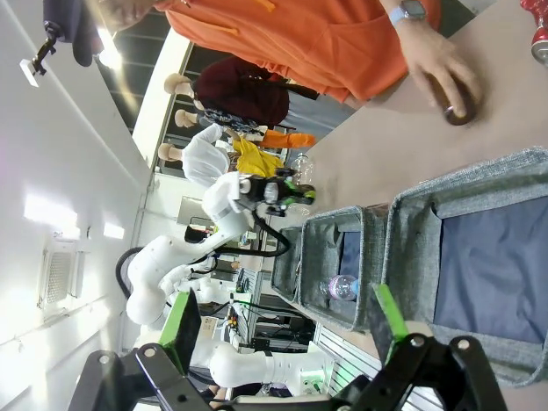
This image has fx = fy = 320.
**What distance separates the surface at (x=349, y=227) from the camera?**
approx. 73.2 centimetres

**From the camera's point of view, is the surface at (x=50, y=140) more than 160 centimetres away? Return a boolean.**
true

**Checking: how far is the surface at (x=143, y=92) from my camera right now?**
approx. 515.5 centimetres

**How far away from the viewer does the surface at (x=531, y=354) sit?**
approx. 22.7 centimetres

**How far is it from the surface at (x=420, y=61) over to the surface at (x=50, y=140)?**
approx. 269.0 centimetres

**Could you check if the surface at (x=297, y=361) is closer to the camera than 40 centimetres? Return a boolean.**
false

